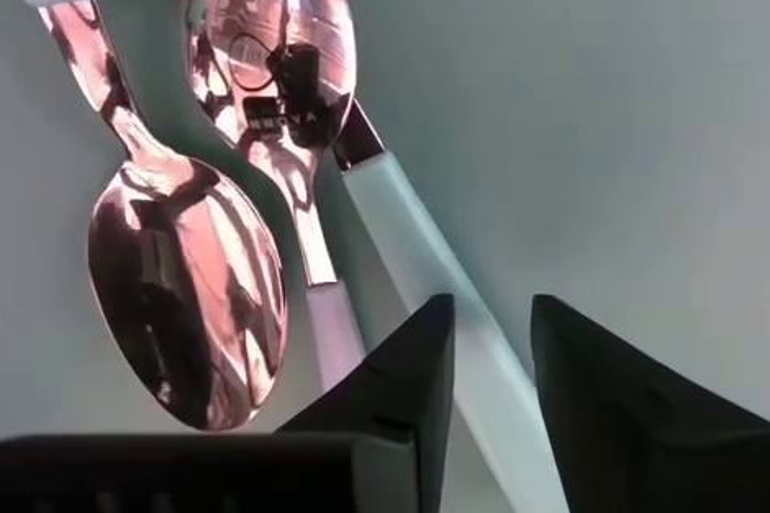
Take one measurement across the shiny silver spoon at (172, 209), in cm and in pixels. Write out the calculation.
True span ≈ 2.9 cm
Opposite edges: (91, 226), (244, 196)
Span in the image = √((244 - 91)² + (226 - 196)²) = 156 px
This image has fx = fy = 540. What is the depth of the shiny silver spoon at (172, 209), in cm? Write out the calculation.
Distance from the camera = focal length · true span / span in the image = 540 · 2.9 / 156 = 10.0 cm
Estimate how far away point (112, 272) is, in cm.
10.1
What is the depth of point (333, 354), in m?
0.116
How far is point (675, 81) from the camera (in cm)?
10.0
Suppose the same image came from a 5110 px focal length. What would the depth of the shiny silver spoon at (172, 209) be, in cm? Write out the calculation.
Distance from the camera = focal length · true span / span in the image = 5110 · 2.9 / 156 = 95.0 cm
